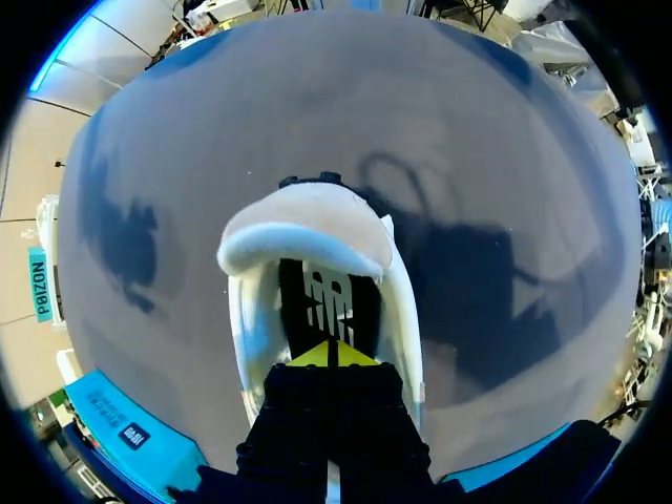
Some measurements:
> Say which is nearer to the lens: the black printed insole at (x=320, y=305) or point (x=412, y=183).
black printed insole at (x=320, y=305)
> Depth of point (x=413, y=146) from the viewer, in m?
0.157
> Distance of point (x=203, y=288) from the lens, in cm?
18.4
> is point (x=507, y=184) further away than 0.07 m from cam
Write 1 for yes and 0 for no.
1
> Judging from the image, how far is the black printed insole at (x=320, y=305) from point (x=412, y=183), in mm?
115
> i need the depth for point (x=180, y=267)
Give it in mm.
186
